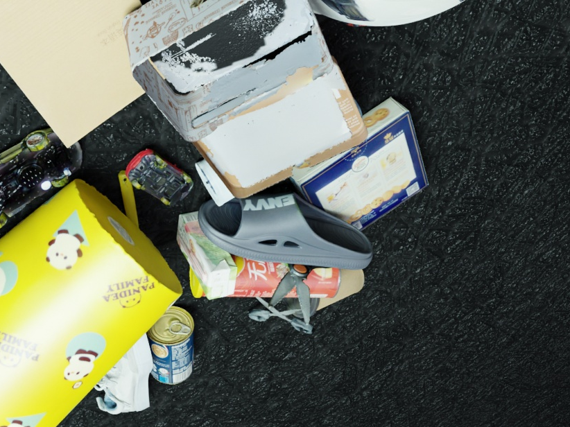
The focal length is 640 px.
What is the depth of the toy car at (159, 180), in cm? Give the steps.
Opposite edges: (131, 159), (186, 196)
True size across the view ~ 8.3 cm
Size in the image = sqrt((186 - 131)**2 + (196 - 159)**2) = 66 px
Distance = focal length * true size / size in the image = 640 * 8.3 / 66 = 80.5 cm
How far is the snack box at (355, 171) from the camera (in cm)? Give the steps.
Opposite edges: (304, 197), (410, 114)
True size across the view ~ 19.9 cm
Size in the image = sqrt((410 - 304)**2 + (197 - 114)**2) = 135 px
Distance = focal length * true size / size in the image = 640 * 19.9 / 135 = 94.3 cm
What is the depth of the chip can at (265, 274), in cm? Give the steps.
Opposite edges: (189, 276), (340, 276)
True size across the view ~ 22.5 cm
Size in the image = 340 - 189 = 151 px
Distance = focal length * true size / size in the image = 640 * 22.5 / 151 = 95.4 cm
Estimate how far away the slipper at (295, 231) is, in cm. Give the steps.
Opposite edges: (198, 223), (368, 239)
True size across the view ~ 23.3 cm
Size in the image = sqrt((368 - 198)**2 + (239 - 223)**2) = 171 px
Distance = focal length * true size / size in the image = 640 * 23.3 / 171 = 87.2 cm
